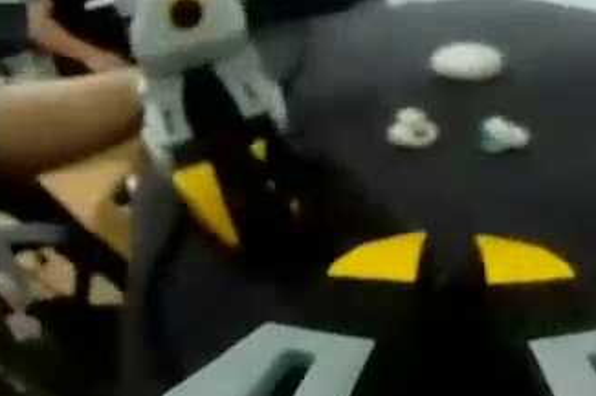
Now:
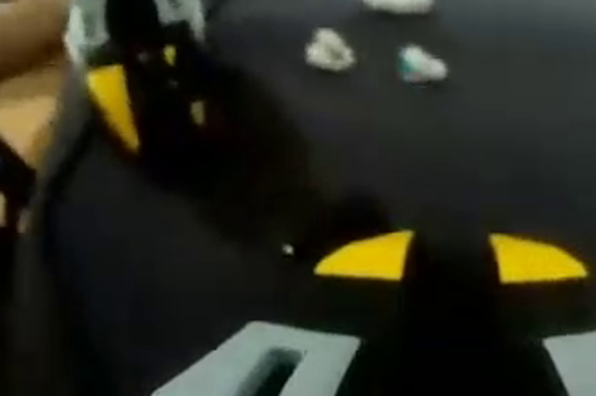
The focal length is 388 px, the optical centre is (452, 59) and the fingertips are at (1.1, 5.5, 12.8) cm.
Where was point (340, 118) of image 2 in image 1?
[427, 194]
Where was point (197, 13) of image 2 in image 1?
[277, 103]
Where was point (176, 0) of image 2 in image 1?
[254, 91]
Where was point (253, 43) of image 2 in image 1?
[332, 125]
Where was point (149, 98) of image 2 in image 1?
[246, 199]
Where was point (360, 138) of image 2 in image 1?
[454, 215]
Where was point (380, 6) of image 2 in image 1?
[454, 75]
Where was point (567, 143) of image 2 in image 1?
out of view
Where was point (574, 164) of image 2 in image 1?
out of view
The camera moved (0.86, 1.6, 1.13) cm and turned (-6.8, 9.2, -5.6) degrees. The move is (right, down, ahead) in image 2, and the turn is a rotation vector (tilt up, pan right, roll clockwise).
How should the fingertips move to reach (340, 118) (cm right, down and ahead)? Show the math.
Same point in image 1: (427, 194)
Lens distortion: too large to triangulate
Estimated depth ≈ 18.8 cm
Right of the camera ≈ -5.6 cm
Down from the camera ≈ 3.0 cm
From the fingertips = (right, down, depth) - fingertips = (-5.6, 3.0, 18.8) - (1.1, 5.5, 12.8) = (-6.7, -2.5, 6.0) cm
Is that point where the fingertips would close? no
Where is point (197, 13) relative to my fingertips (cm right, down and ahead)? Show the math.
Same point in image 1: (277, 103)
Lens distortion: too large to triangulate
Estimated depth ≈ 19.6 cm
Right of the camera ≈ -15.3 cm
Down from the camera ≈ -2.8 cm
From the fingertips = (right, down, depth) - fingertips = (-15.3, -2.8, 19.6) - (1.1, 5.5, 12.8) = (-16.4, -8.3, 6.8) cm
Is that point where the fingertips would close? no
